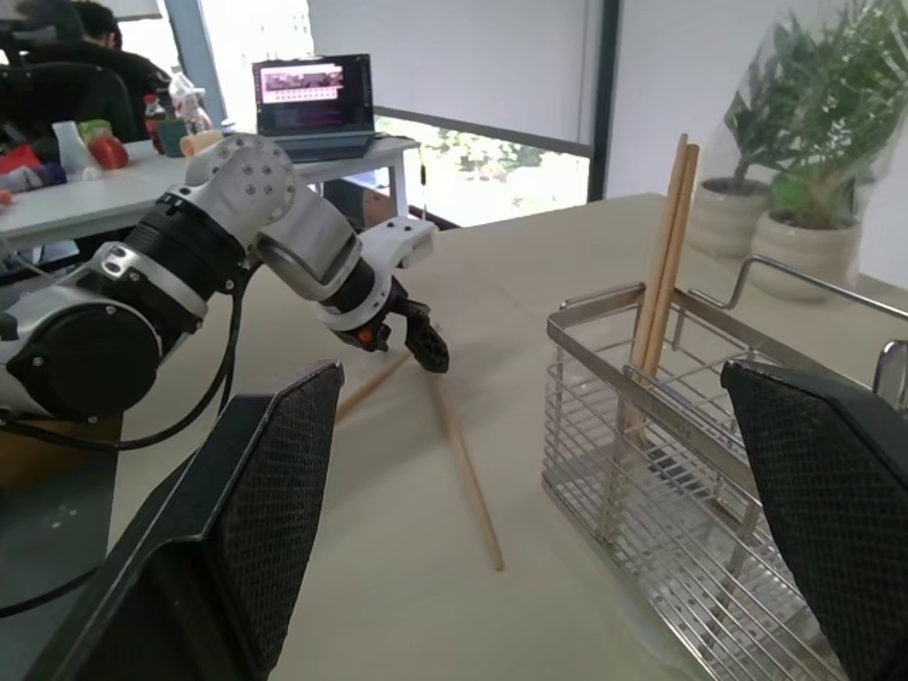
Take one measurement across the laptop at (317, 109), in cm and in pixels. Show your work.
Real size ≈ 28.0 cm
Edge pixels: (257, 114), (372, 105)
Size in the image = √((372 - 257)² + (114 - 105)²) = 115 px
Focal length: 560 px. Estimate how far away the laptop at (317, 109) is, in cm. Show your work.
Depth = focal length · real size / size in the image = 560 · 28.0 / 115 = 136.3 cm
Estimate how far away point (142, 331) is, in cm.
28.2
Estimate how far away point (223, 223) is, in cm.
32.3
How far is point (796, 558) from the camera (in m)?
0.08
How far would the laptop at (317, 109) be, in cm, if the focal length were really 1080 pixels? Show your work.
Depth = focal length · real size / size in the image = 1080 · 28.0 / 115 = 263.0 cm
